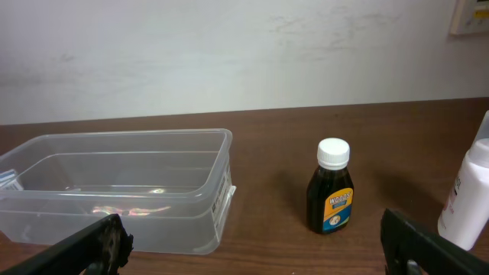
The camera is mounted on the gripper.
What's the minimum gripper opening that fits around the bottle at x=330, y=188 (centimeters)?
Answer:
4.6 cm.
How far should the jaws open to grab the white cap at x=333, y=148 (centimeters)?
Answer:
2.9 cm.
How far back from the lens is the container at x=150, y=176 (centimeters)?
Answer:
39.0 cm.
